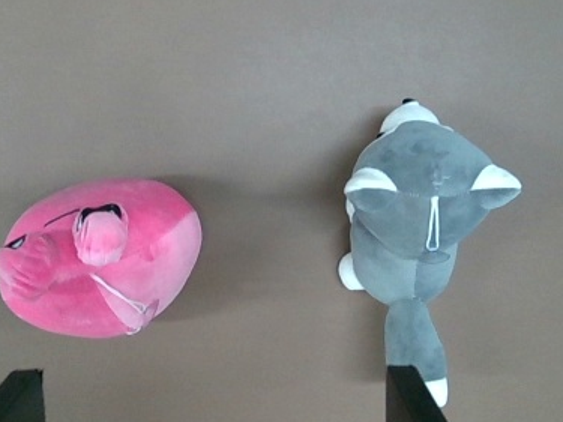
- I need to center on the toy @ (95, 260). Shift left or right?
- left
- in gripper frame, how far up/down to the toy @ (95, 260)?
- down 4.4cm
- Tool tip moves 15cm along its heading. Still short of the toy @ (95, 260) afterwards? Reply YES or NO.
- YES
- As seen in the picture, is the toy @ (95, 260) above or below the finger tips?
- above
